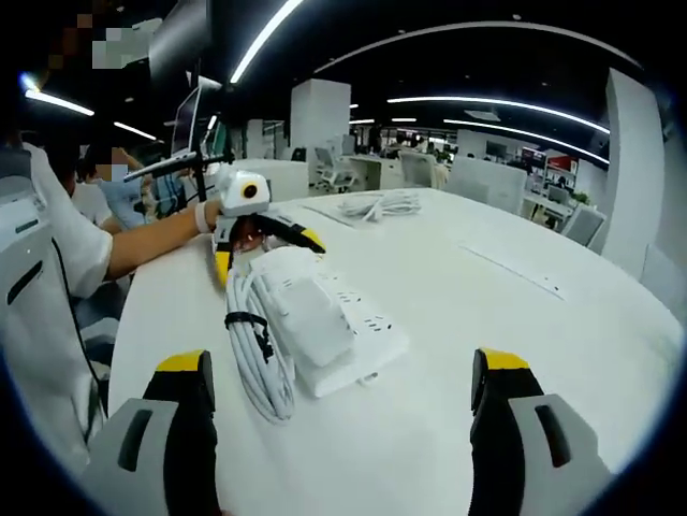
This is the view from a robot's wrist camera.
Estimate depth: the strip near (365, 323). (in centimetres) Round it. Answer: 21
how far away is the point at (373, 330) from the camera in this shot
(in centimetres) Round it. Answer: 20
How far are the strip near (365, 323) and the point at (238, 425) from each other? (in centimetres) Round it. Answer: 15
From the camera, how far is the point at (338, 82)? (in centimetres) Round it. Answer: 415
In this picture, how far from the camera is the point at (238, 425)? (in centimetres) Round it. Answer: 12
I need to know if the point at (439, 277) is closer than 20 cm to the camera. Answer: no
